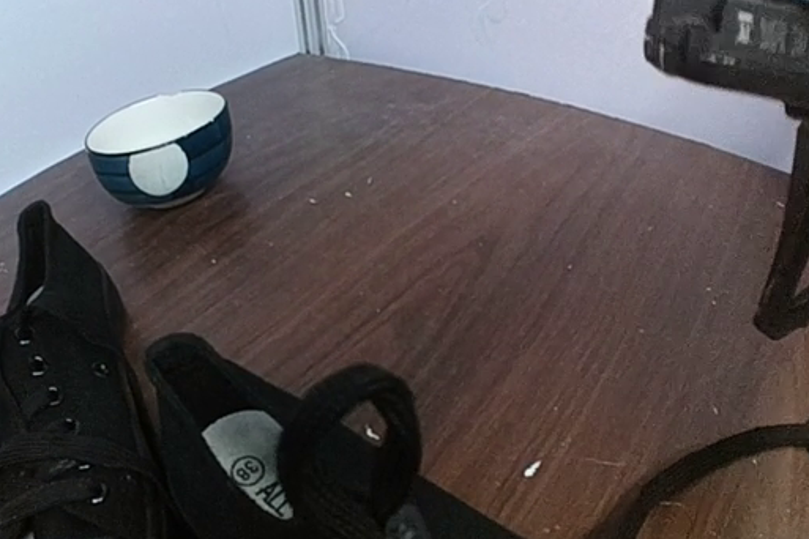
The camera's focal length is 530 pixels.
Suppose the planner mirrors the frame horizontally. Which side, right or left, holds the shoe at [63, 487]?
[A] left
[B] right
B
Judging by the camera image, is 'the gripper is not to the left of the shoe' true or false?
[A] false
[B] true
B
